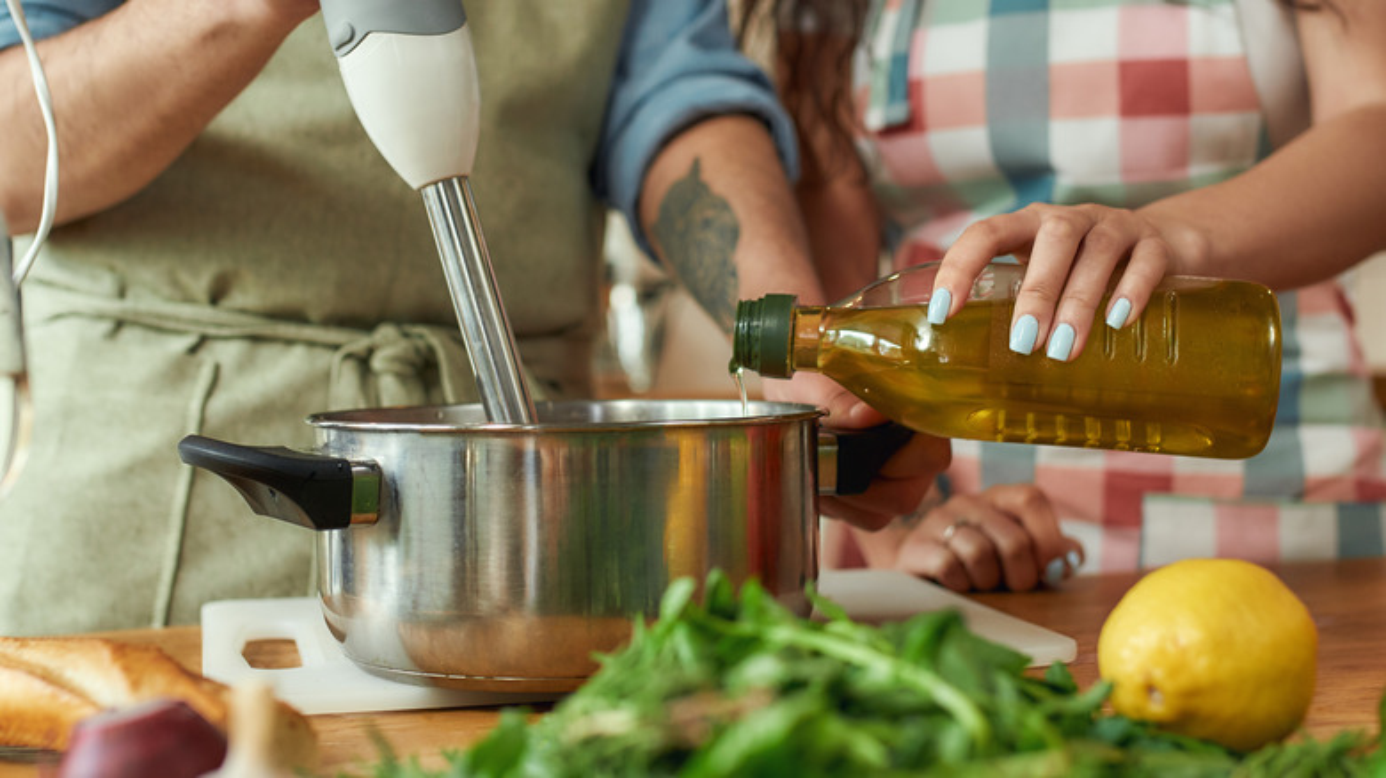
Q: How much farther from the viewer is pixel [139, 597] than the stainless steel pot at [542, 523] (inches)?
A: Estimated 14.2 in.
Q: What is the distance between the camera and the blender shaft (inches)?
A: Somewhere near 35.0 in.
Q: What is the true 3D distance from the olive oil bottle at [1036, 396] to the stainless steel pot at [542, 523] (inches)?
A: About 10.0 in apart.
Q: Checking: how far is the green bottle cap from my camera right now (inches)?
A: The green bottle cap sits about 34.0 in away.
